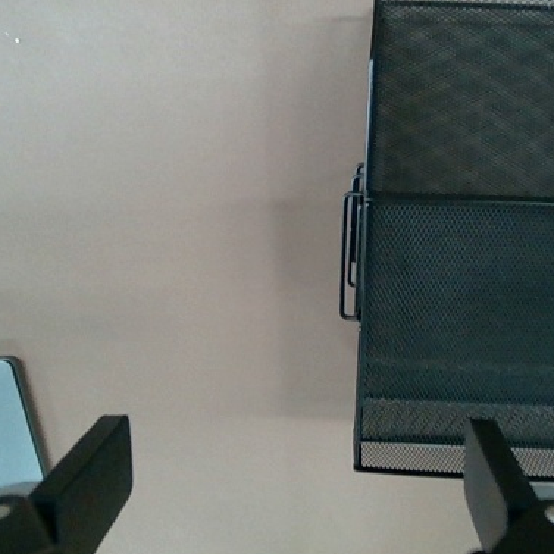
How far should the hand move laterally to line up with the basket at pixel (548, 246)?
20 cm to the right

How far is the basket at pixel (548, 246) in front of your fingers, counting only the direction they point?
about 34 cm

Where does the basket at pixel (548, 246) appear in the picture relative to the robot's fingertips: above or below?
above

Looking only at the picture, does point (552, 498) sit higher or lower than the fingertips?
lower

